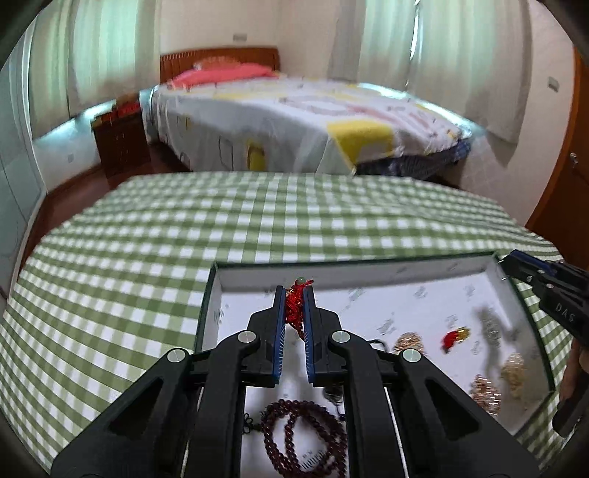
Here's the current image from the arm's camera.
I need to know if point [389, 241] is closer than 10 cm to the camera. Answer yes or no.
No
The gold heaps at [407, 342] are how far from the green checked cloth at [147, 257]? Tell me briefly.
Somewhere around 28.2 cm.
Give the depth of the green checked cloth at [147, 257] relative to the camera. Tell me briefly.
Roughly 22.1 cm from the viewpoint.
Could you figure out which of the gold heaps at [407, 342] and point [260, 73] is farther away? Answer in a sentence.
The more distant is point [260, 73].
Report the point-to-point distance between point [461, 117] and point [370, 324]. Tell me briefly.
Looks like 161.9 cm.
